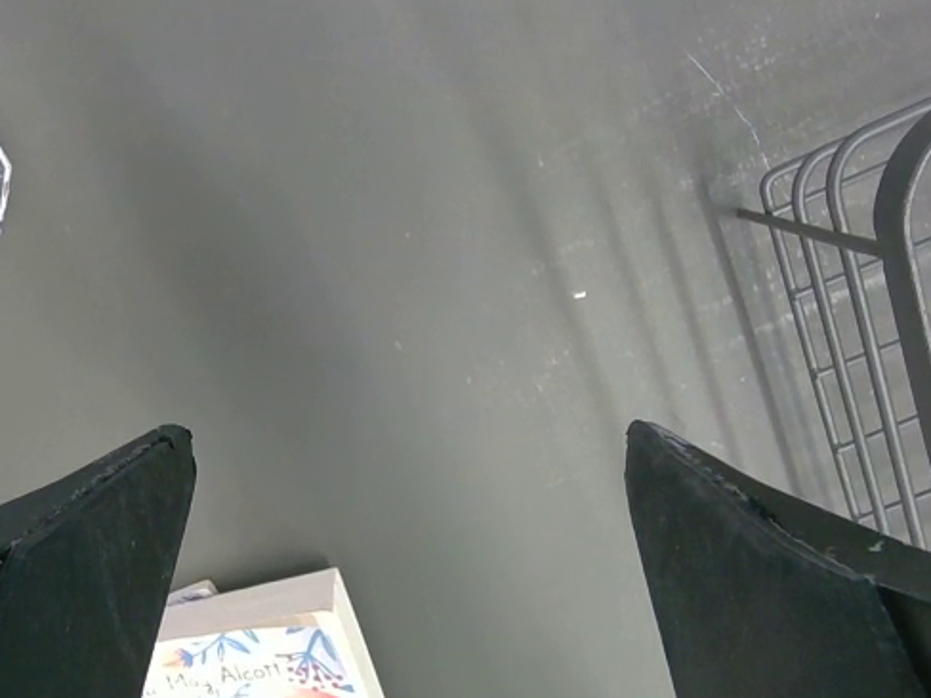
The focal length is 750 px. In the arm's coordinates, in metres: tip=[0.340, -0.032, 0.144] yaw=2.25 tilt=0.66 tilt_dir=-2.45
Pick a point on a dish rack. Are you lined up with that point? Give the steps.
Dish rack: pixel (880, 220)
Going straight down, the gripper lands at: (413, 326)
Gap right in the picture ~ 0.099 m
Gap up in the picture ~ 0.043 m
Picture right, in the arm's axes = (cos(yaw), sin(yaw)) = (cos(2.25), sin(2.25)) = (-0.628, 0.778)
Picture up, in the arm's axes = (-sin(yaw), cos(yaw)) = (-0.778, -0.628)
Move = gap right * picture right + gap up * picture up = 0.099 * (-0.628, 0.778) + 0.043 * (-0.778, -0.628) = (-0.096, 0.050) m
Target = tip + move = (0.340, -0.032) + (-0.096, 0.050) = (0.244, 0.018) m
Distance to move = sqrt((-0.096)**2 + 0.050**2) = 0.108 m
Lined up (within 0.02 m)? 0.108 >= 0.02, so no
